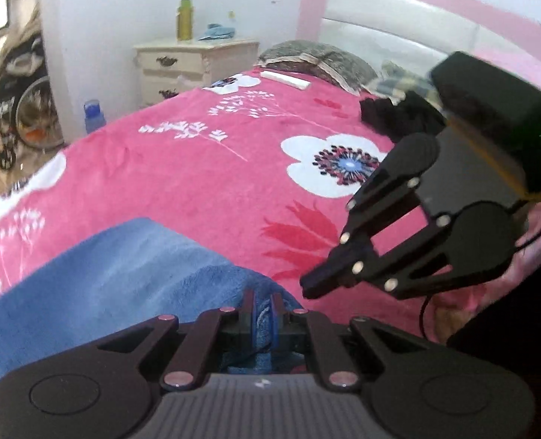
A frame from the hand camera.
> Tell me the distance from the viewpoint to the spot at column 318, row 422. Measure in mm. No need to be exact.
45 mm
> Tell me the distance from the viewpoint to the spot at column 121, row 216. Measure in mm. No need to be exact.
313 mm
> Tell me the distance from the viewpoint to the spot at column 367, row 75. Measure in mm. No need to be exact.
811 mm
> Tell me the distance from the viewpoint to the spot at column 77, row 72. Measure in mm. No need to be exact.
971 mm
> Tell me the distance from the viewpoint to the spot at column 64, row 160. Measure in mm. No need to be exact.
377 mm
